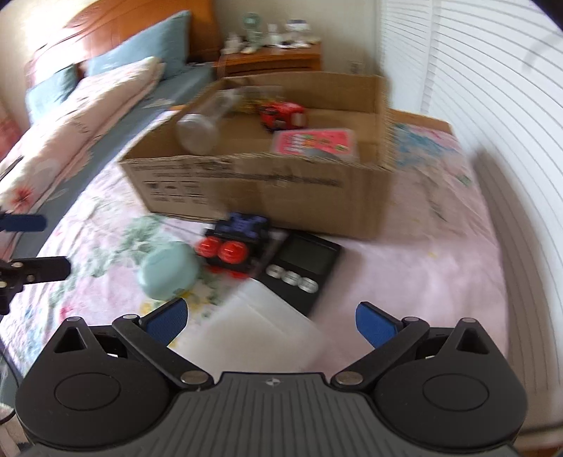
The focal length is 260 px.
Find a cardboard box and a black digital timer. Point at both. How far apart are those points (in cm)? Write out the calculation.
Cardboard box: pixel (311, 194), depth ≈ 19.0 cm
Black digital timer: pixel (298, 272), depth ≈ 20.2 cm
Gap in the image plane ≈ 5.9 cm
Depth gap = 20.2 - 19.0 = 1.2 cm
Total distance = sqrt(gap in the image plane^2 + depth gap^2) = sqrt(5.9^2 + 1.2^2) = 6.0 cm
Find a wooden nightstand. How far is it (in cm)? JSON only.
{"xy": [266, 59], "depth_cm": 93.1}
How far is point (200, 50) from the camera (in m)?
1.046
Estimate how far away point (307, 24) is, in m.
1.052
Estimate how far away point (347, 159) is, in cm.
24.5
